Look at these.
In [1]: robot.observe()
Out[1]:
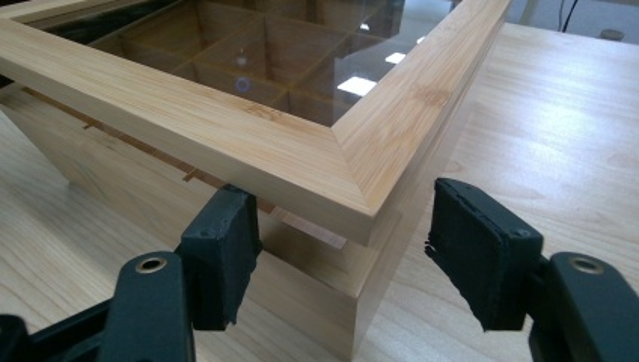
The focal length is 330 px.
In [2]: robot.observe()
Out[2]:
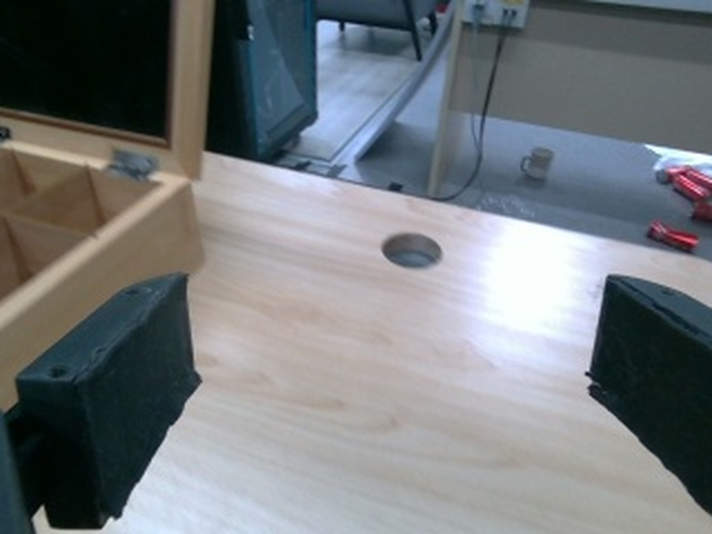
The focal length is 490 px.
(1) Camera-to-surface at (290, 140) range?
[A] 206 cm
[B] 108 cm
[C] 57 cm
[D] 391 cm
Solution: A
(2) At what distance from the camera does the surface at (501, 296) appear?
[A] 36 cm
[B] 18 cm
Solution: A
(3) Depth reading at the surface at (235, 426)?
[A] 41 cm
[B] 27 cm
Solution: B
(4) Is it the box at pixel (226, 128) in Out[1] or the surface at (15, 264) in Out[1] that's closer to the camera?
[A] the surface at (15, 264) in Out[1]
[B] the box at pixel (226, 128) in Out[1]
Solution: B
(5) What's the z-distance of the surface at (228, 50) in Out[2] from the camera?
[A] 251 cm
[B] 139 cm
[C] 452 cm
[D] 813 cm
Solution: B
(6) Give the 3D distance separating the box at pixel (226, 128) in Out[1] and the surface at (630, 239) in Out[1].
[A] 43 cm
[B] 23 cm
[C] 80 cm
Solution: B
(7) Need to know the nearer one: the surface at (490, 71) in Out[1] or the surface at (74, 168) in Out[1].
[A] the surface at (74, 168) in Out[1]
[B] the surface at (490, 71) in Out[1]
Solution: A
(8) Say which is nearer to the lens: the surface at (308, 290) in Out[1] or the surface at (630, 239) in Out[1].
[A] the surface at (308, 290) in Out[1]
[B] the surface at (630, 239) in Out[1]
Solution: A
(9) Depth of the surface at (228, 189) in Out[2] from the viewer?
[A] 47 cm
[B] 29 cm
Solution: A
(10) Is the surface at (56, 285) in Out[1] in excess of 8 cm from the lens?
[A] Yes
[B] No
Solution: A
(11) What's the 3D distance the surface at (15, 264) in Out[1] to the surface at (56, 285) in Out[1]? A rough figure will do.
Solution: 4 cm
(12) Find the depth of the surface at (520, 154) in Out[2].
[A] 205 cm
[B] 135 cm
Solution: A
